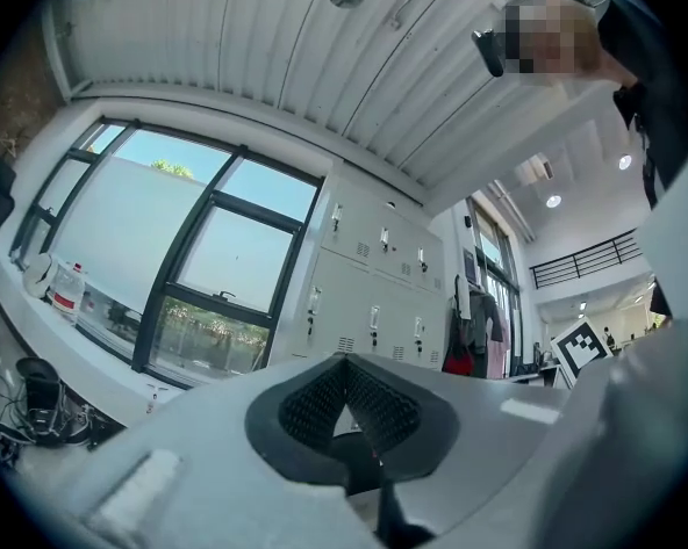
**Question:** depth check: the spot at pixel (488, 212) beyond the spot at pixel (194, 319)? (yes/no)
**Answer:** yes

**Question:** what depth is the spot at pixel (299, 154) at
**Answer:** 151 cm

**Question:** What distance is the spot at pixel (315, 181) from the camera at?
**Answer:** 175 cm

**Question:** How far away does the spot at pixel (352, 300) sit from the point where this was shot?
**Answer:** 75 cm

